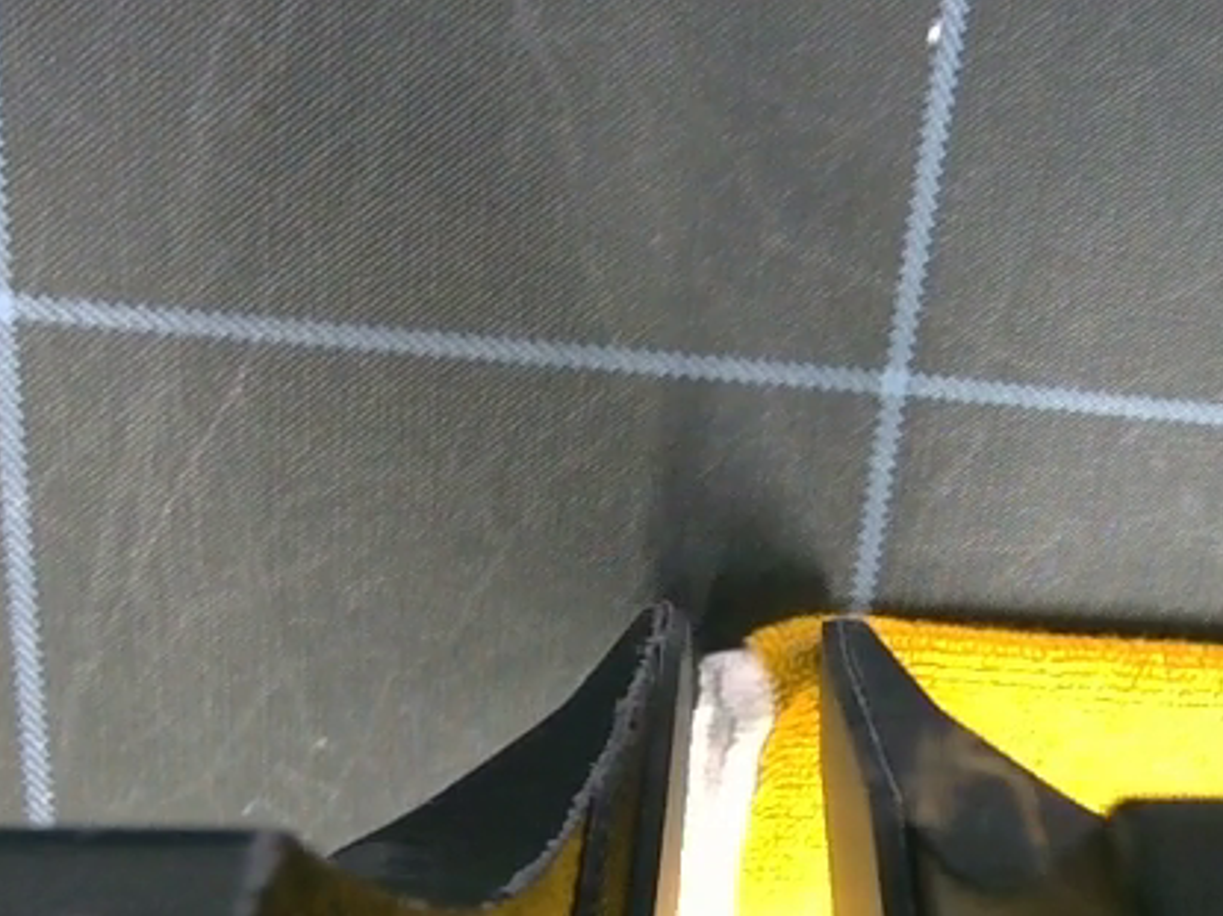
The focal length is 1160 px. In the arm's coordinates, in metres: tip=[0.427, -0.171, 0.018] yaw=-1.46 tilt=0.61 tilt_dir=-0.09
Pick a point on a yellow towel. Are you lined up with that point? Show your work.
Yellow towel: pixel (1118, 720)
Going straight down, the gripper lands at: (751, 644)
Error right in the image ≈ 0.050 m
Error up in the image ≈ -0.013 m
Image right, in the arm's axes = (cos(yaw), sin(yaw)) = (cos(-1.46), sin(-1.46)) = (0.111, -0.994)
Image up, in the arm's axes = (-sin(yaw), cos(yaw)) = (0.994, 0.111)
Move = error right × image right + error up × image up = 0.050 × (0.111, -0.994) + (-0.013) × (0.994, 0.111) = (-0.007, -0.051) m
New position = tip + move = (0.427, -0.171) + (-0.007, -0.051) = (0.420, -0.222) m
Distance to move = √((-0.007)² + (-0.051)²) = 0.051 m
Lined up (within 0.02 m)? 0.051 ≥ 0.02, so no
